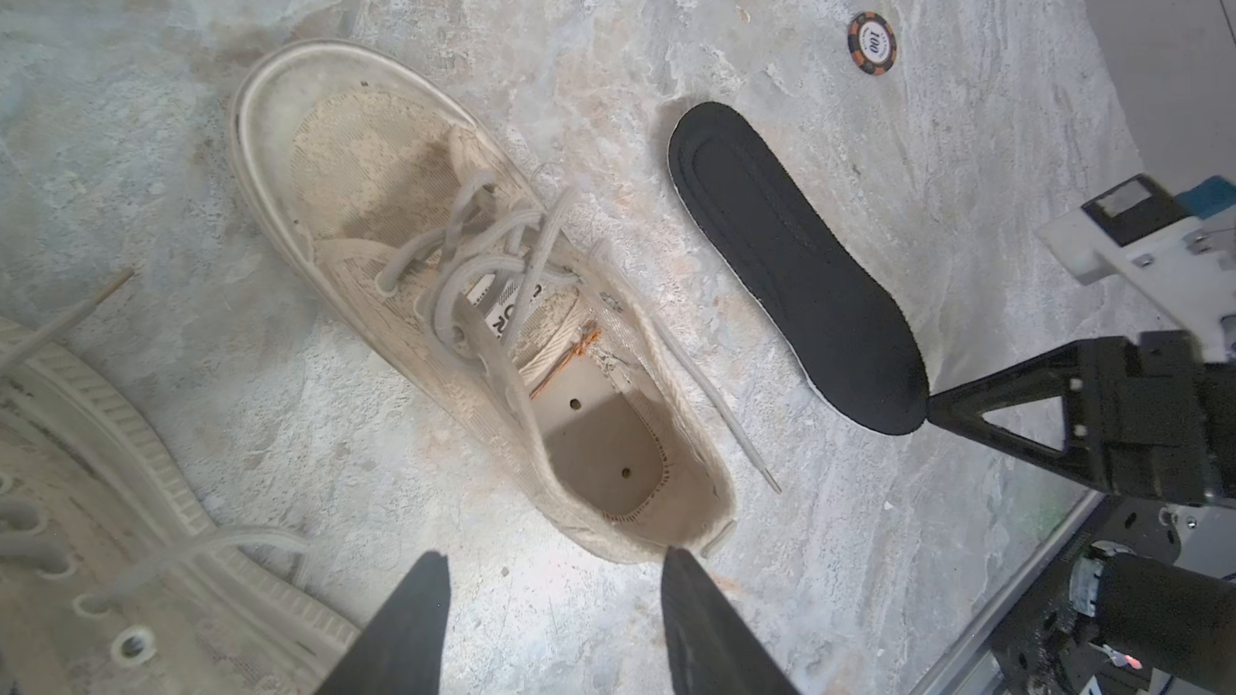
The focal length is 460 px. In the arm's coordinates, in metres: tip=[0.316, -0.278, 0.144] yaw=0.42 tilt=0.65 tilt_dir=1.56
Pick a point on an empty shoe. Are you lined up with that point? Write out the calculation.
Empty shoe: at (476, 301)
Spot straight below the gripper: (478, 450)
Offset right in the image ≈ -0.011 m
Offset up in the image ≈ 0.057 m
Image right, in the arm's axes = (cos(yaw), sin(yaw)) = (cos(0.42), sin(0.42)) = (0.913, 0.408)
Image up, in the arm's axes = (-sin(yaw), cos(yaw)) = (-0.408, 0.913)
Move = offset right * image right + offset up * image up = -0.011 * (0.913, 0.408) + 0.057 * (-0.408, 0.913) = (-0.033, 0.048) m
Target = tip + move = (0.316, -0.278) + (-0.033, 0.048) = (0.283, -0.230) m
Length of the move = sqrt((-0.033)^2 + 0.048^2) = 0.058 m
Lined up (within 0.02 m)? 0.058 >= 0.02, so no
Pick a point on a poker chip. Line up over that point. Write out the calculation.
Poker chip: at (872, 51)
Spot straight below the gripper: (478, 450)
Offset right in the image ≈ 0.258 m
Offset up in the image ≈ 0.231 m
Image right, in the arm's axes = (cos(yaw), sin(yaw)) = (cos(0.42), sin(0.42)) = (0.913, 0.408)
Image up, in the arm's axes = (-sin(yaw), cos(yaw)) = (-0.408, 0.913)
Move = offset right * image right + offset up * image up = 0.258 * (0.913, 0.408) + 0.231 * (-0.408, 0.913) = (0.141, 0.316) m
Target = tip + move = (0.316, -0.278) + (0.141, 0.316) = (0.457, 0.038) m
Length of the move = sqrt(0.141^2 + 0.316^2) = 0.346 m
Lined up before the move (within 0.02 m)? 0.346 >= 0.02, so no
